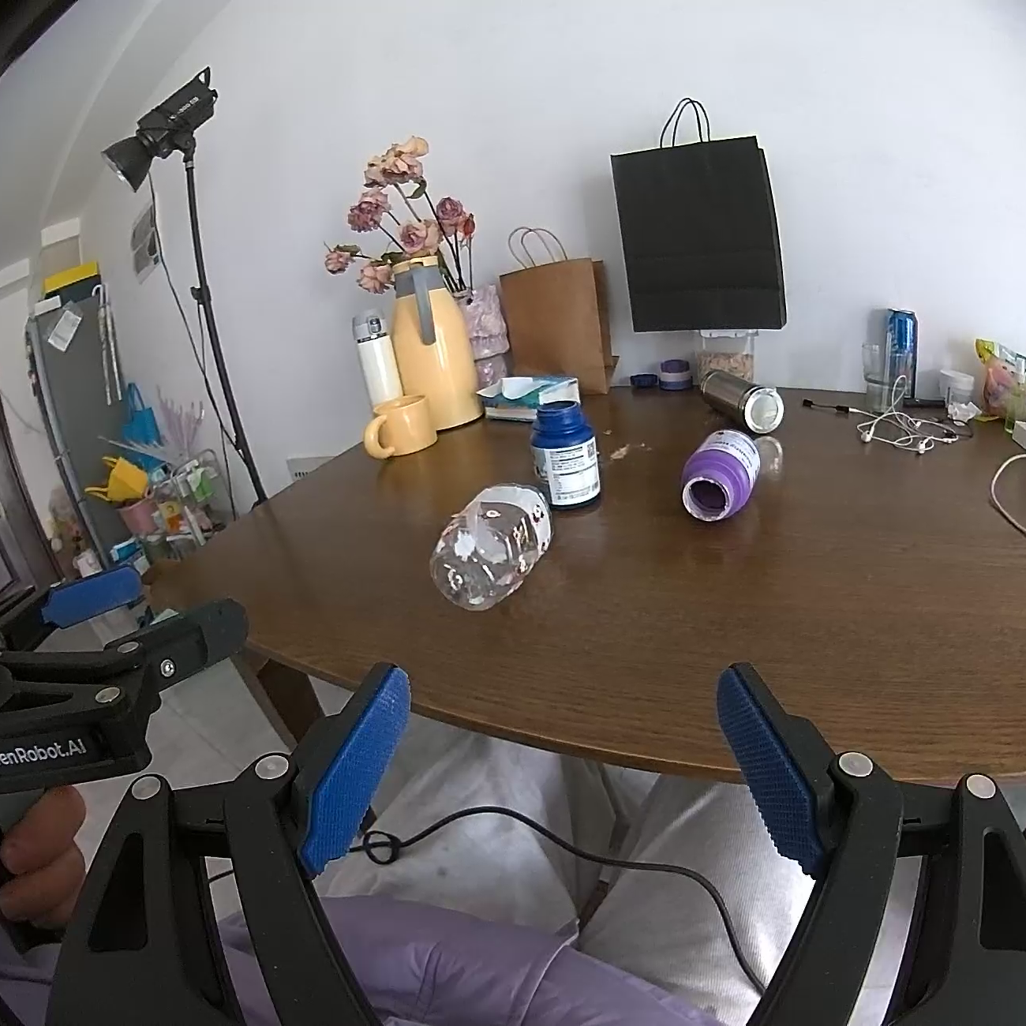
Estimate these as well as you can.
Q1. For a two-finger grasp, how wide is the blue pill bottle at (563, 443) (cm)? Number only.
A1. 6.0

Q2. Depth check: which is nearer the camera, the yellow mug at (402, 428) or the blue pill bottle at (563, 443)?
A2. blue pill bottle

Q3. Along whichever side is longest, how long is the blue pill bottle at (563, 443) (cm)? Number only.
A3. 10.2

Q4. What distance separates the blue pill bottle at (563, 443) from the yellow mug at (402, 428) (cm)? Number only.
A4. 36.7

